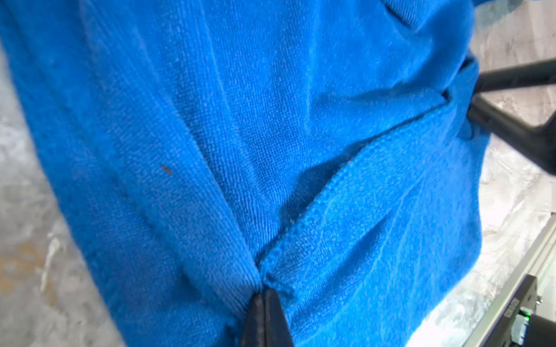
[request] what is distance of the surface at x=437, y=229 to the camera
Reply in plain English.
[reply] Relative to the camera, the surface at x=437, y=229 sits at a depth of 178 mm.
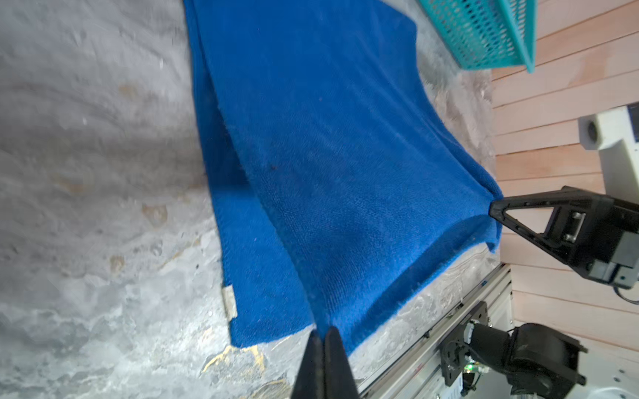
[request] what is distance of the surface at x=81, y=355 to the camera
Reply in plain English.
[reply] Relative to the camera, the surface at x=81, y=355 sits at a depth of 143 mm.
